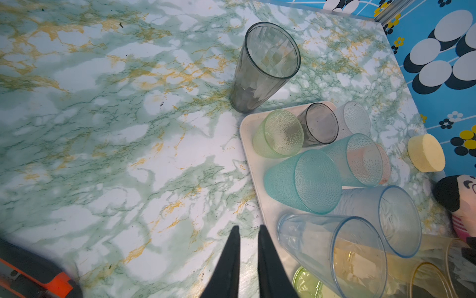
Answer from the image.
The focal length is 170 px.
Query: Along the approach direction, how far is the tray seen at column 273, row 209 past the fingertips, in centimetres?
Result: About 15.9 centimetres.
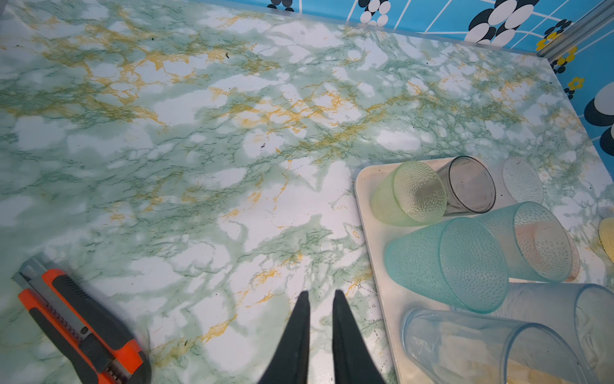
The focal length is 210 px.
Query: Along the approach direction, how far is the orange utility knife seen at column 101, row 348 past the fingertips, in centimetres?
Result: About 4.9 centimetres.
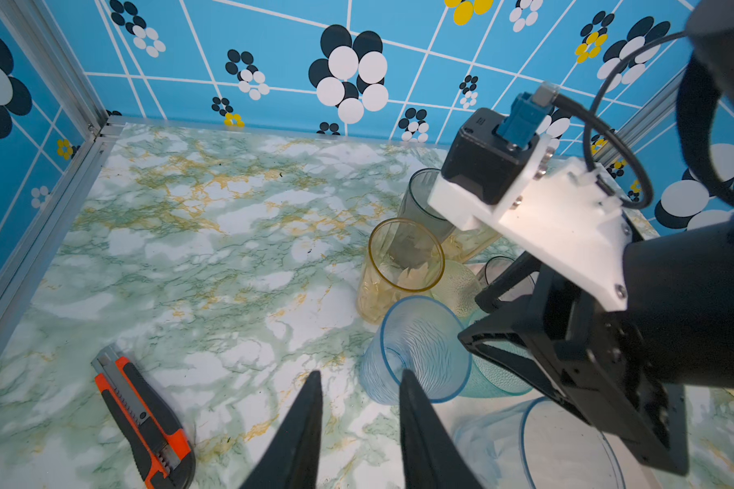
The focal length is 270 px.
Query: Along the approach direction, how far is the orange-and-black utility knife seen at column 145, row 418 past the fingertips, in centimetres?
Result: About 10.5 centimetres.
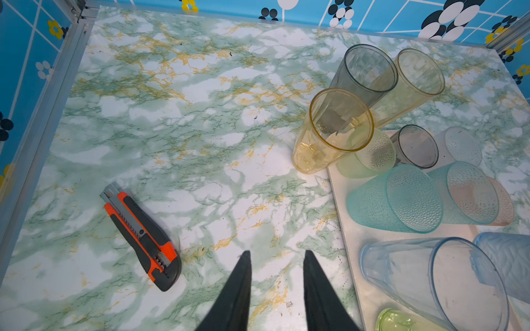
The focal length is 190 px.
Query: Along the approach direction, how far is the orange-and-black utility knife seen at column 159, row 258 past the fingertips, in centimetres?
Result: About 10.8 centimetres.
